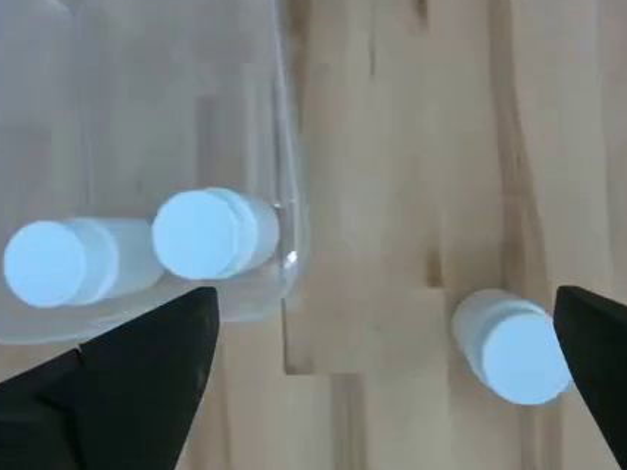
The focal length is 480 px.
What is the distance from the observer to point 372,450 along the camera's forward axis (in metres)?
0.254

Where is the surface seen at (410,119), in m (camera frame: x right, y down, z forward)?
(0.053, -0.063, 0.255)

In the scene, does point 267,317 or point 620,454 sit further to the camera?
point 267,317

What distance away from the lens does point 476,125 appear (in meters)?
0.249

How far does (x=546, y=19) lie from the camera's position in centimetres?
24.5

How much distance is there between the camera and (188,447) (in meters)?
0.269

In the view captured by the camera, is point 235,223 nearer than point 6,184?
Yes

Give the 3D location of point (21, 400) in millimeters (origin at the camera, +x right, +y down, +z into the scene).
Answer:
(-36, 20, 62)

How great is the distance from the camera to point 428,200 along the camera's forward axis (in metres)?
0.252

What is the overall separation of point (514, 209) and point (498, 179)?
0.058 feet

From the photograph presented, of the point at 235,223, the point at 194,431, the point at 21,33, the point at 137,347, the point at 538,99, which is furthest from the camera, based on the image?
the point at 21,33

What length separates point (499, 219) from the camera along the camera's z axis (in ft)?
0.808

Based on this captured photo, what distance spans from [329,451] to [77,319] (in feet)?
0.523

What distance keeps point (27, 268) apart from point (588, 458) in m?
0.281

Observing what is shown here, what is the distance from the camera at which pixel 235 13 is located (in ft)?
0.889

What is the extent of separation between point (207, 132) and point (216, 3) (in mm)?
74

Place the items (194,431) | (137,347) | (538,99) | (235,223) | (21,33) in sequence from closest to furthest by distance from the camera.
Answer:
(137,347), (235,223), (538,99), (194,431), (21,33)

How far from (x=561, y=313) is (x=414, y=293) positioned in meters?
0.151

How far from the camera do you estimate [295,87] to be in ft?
0.869

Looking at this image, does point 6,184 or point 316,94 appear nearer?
point 316,94

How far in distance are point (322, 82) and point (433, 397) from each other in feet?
0.591

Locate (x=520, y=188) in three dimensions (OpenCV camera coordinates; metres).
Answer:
(0.110, -0.025, 0.245)

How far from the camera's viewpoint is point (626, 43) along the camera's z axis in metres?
0.238
